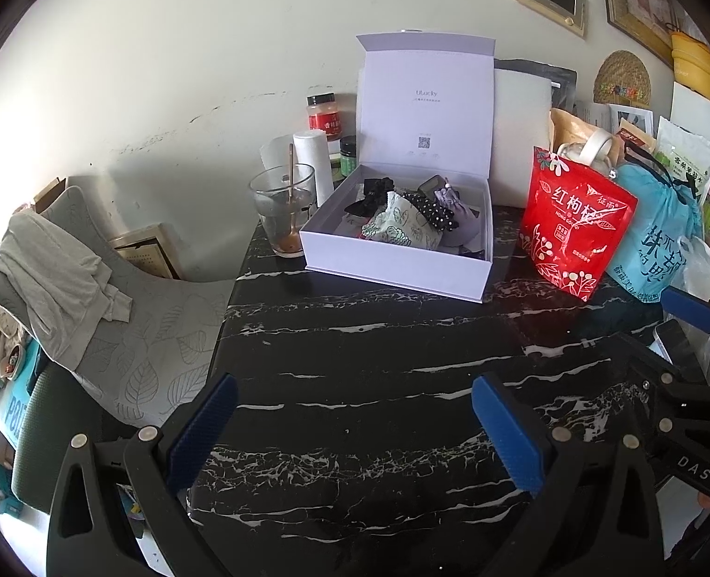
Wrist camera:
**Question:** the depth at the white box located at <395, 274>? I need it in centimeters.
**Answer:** 33

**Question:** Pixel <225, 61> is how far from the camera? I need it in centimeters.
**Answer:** 45

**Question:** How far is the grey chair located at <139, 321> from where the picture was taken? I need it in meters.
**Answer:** 0.66

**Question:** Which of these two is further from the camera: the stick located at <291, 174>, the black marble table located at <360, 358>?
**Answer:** stick

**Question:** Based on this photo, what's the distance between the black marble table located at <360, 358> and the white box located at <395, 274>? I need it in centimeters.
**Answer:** 11

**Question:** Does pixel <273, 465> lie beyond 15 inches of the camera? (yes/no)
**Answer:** no

